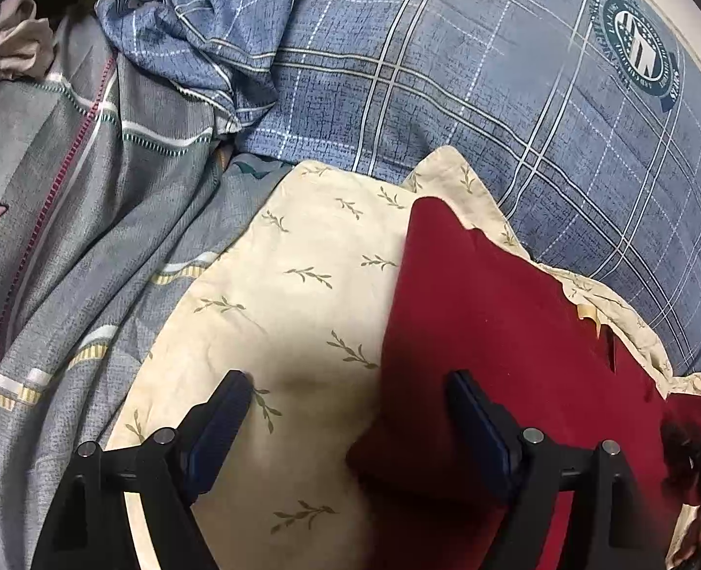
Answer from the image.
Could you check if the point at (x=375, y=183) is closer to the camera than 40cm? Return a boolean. true
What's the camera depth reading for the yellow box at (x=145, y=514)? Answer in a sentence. I can't tell, because I don't see any yellow box.
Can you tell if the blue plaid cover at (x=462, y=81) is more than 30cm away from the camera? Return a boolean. false
